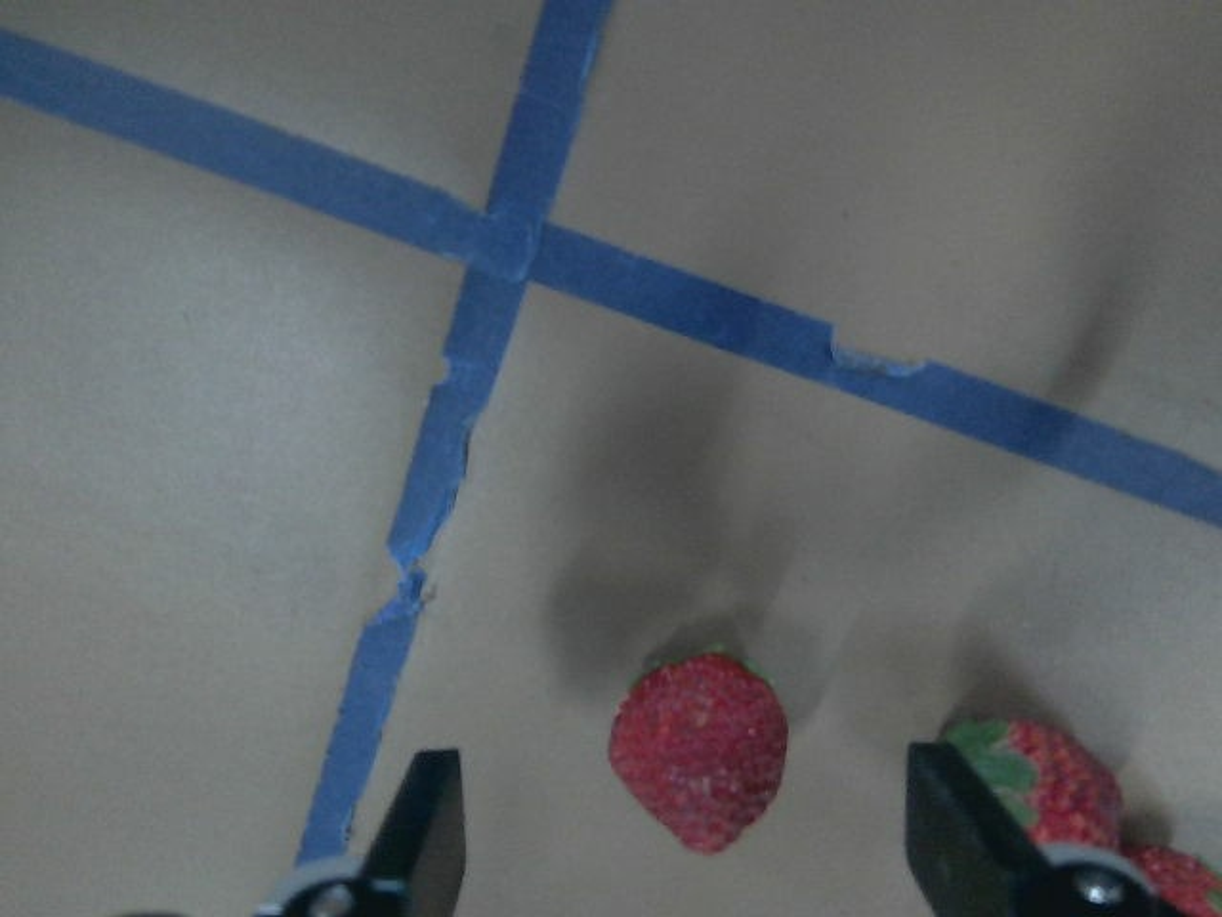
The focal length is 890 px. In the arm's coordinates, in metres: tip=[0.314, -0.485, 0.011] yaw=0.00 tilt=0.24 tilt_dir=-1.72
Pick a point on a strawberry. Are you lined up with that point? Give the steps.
Strawberry: at (701, 730)
Going straight down, the gripper lands at: (681, 780)
Gap right in the image ≈ 0.003 m
Gap up in the image ≈ 0.017 m
Image right, in the arm's axes = (cos(yaw), sin(yaw)) = (cos(0.00), sin(0.00)) = (1.000, 0.000)
Image up, in the arm's axes = (-sin(yaw), cos(yaw)) = (0.000, 1.000)
Move = gap right × image right + gap up × image up = 0.003 × (1.000, 0.000) + 0.017 × (0.000, 1.000) = (0.003, 0.017) m
Target = tip + move = (0.314, -0.485) + (0.003, 0.017) = (0.317, -0.468) m
Length of the move = √(0.003² + 0.017²) = 0.017 m
Lined up (within 0.02 m)? 0.017 < 0.02, so yes
